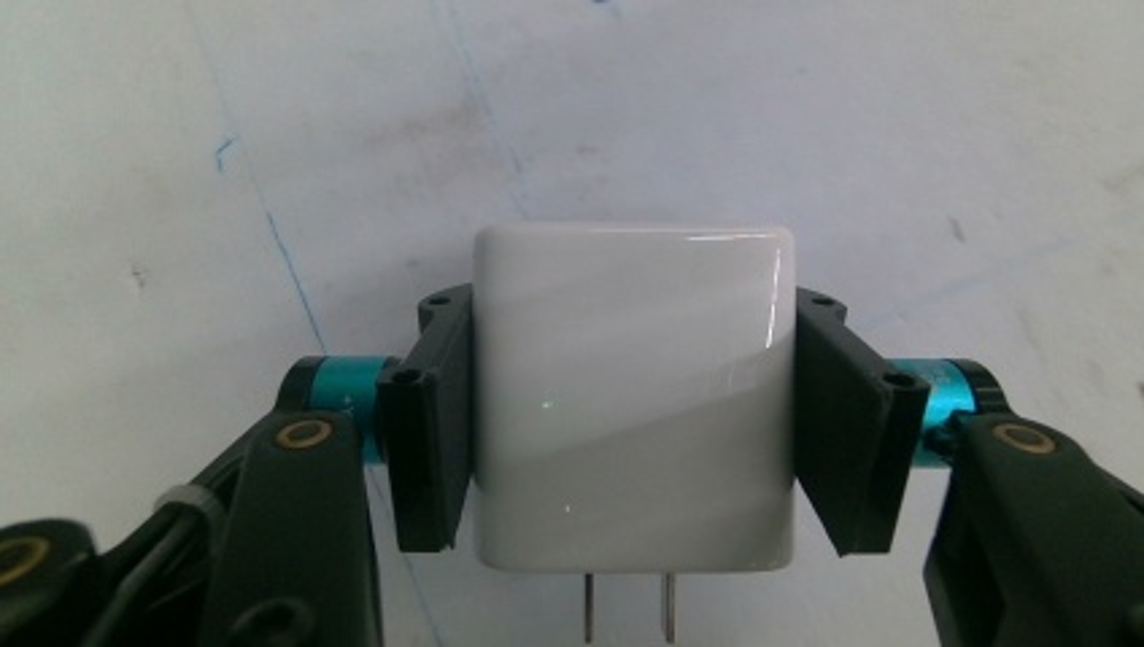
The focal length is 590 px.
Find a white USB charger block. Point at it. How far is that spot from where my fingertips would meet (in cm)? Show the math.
Where the fingertips would meet: pixel (622, 362), depth ≈ 11.4 cm
White USB charger block: pixel (632, 314), depth ≈ 8.5 cm
Ahead = object depth - fingertip depth = 8.5 - 11.4 = -2.9 cm
Right of the fingertips ≈ -0.1 cm
Down from the fingertips ≈ -0.9 cm
Straight-line distance = sqrt(ahead^2 + right^2 + down^2) = sqrt((-2.9)^2 + (-0.1)^2 + (-0.9)^2) = 3.0 cm
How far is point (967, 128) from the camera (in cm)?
13.4
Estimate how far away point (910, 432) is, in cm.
7.0
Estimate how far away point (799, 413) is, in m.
0.088
